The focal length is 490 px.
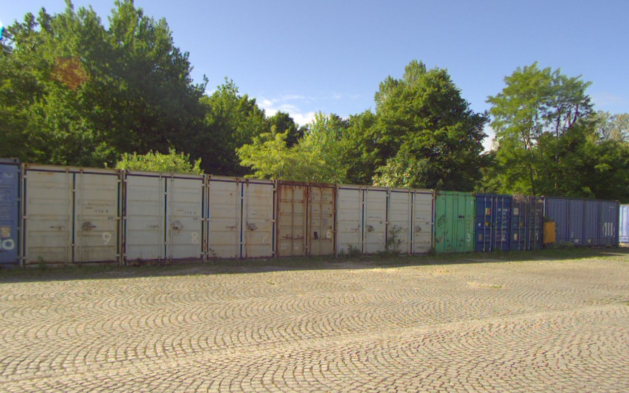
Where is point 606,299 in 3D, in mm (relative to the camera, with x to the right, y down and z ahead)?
(6090, 2098, 10624)

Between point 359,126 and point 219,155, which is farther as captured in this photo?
point 359,126

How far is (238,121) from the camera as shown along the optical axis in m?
43.0

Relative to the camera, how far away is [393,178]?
40753 mm

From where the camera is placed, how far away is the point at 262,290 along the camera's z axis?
967 cm

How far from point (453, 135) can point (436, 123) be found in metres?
2.66

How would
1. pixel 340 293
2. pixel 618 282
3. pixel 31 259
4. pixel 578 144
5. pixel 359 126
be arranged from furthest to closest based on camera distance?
1. pixel 578 144
2. pixel 359 126
3. pixel 618 282
4. pixel 31 259
5. pixel 340 293

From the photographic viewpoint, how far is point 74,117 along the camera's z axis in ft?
98.3

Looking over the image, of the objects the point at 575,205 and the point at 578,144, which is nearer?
the point at 575,205

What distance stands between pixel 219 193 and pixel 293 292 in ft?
19.8

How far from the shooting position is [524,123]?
158 ft

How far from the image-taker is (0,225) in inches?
448

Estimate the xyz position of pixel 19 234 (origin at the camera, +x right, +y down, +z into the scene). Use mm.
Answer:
(-7307, 895, 11571)

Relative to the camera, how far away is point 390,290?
34.2ft

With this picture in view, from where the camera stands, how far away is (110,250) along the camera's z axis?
1286 cm

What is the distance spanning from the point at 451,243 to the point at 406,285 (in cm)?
1028

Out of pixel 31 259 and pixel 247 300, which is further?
pixel 31 259

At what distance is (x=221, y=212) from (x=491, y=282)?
25.5ft

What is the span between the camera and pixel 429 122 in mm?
46506

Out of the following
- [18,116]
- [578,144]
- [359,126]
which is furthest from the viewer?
[578,144]

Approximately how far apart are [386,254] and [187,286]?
994 centimetres

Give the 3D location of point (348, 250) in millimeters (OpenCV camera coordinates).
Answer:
(1188, 1867, 17492)

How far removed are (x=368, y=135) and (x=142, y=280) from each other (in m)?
38.8
